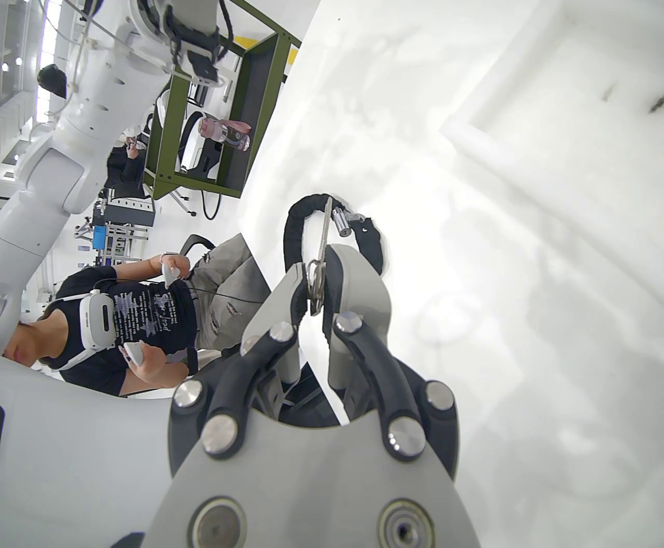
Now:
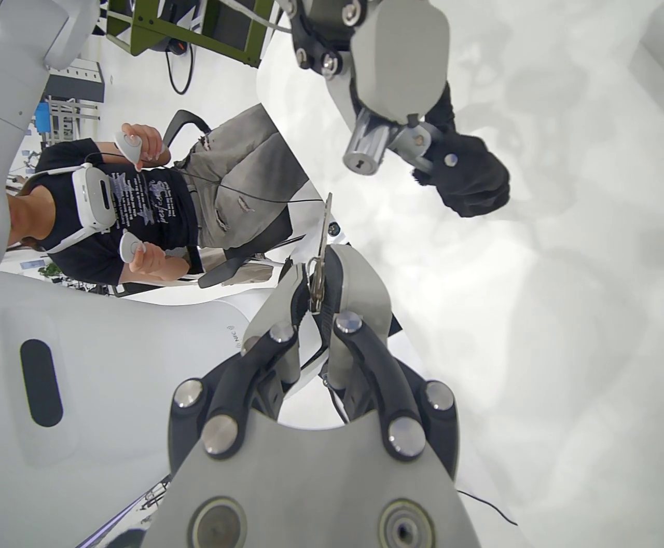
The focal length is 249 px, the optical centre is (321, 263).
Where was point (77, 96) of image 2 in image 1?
[132, 222]
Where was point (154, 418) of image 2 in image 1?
[71, 499]
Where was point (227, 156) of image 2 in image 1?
[222, 269]
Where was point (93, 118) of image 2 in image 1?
[142, 238]
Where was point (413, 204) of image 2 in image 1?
hidden
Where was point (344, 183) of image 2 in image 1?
hidden
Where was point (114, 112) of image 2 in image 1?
[160, 233]
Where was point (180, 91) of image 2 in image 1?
[210, 218]
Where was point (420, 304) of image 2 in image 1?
hidden
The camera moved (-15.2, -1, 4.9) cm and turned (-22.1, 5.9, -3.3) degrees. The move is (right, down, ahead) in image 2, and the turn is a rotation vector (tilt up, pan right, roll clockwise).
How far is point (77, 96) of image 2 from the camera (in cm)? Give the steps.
Same point in image 1: (132, 222)
Lens distortion: too large to triangulate
Estimated depth ≈ 320.2 cm
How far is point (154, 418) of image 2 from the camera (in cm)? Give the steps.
Same point in image 1: (71, 499)
Lens distortion: too large to triangulate
Estimated depth ≈ 23.9 cm
